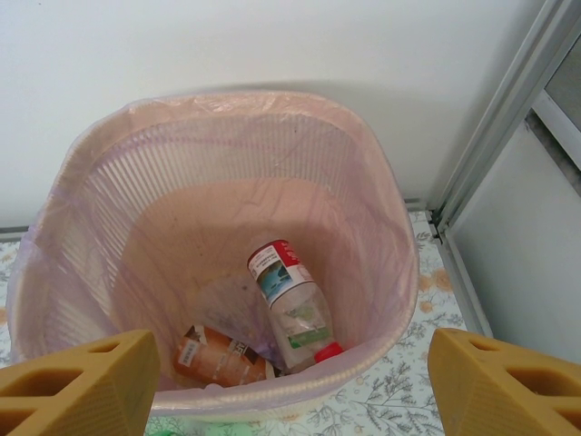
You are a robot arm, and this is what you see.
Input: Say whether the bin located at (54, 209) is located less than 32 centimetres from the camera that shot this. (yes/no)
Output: yes
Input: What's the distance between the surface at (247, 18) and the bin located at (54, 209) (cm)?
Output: 28.1 centimetres
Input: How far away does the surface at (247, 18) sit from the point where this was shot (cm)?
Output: 38.8 centimetres
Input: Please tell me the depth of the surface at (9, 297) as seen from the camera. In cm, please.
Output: 20.6 centimetres
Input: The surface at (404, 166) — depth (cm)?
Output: 59.8 centimetres
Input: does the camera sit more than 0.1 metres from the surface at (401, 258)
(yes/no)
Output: yes
